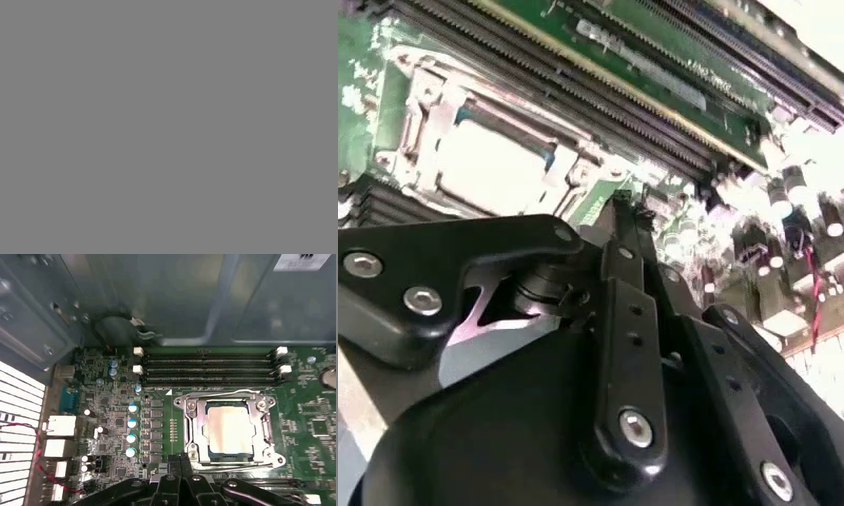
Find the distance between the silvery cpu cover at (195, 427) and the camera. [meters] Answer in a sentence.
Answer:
That's 0.198 m.
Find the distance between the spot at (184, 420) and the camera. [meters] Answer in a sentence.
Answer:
That's 0.204 m.
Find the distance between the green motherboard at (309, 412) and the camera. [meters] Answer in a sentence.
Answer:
That's 0.207 m.
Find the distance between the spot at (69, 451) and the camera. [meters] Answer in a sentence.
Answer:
That's 0.180 m.
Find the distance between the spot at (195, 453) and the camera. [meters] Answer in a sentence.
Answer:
That's 0.190 m.
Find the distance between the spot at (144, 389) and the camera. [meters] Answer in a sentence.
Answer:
That's 0.215 m.
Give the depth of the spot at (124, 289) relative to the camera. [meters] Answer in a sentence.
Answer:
The depth is 0.156 m.
